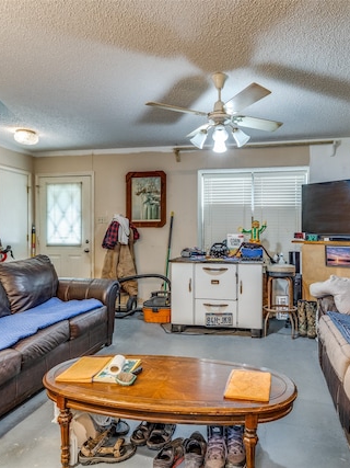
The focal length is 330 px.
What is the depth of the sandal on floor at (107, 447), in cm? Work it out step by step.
Opposite edges: (79, 450), (136, 446)
Physical size ~ 30.0 cm
Apparent size = sqrt((136 - 79)**2 + (450 - 446)**2) = 57 px
Distance from the camera = focal length * physical size / apparent size = 330 * 30.0 / 57 = 173.7 cm
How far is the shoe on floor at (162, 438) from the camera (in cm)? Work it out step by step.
Opposite edges: (148, 448), (176, 425)
Physical size ~ 20.3 cm
Apparent size = sqrt((176 - 148)**2 + (448 - 425)**2) = 36 px
Distance from the camera = focal length * physical size / apparent size = 330 * 20.3 / 36 = 186.1 cm
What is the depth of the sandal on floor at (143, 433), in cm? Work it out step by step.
Opposite edges: (147, 422), (135, 445)
Physical size ~ 14.8 cm
Apparent size = sqrt((147 - 135)**2 + (445 - 422)**2) = 26 px
Distance from the camera = focal length * physical size / apparent size = 330 * 14.8 / 26 = 187.8 cm
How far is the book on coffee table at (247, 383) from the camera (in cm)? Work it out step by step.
Opposite edges: (225, 386), (271, 385)
Physical size ~ 22.4 cm
Apparent size = sqrt((271 - 225)**2 + (386 - 385)**2) = 46 px
Distance from the camera = focal length * physical size / apparent size = 330 * 22.4 / 46 = 160.7 cm
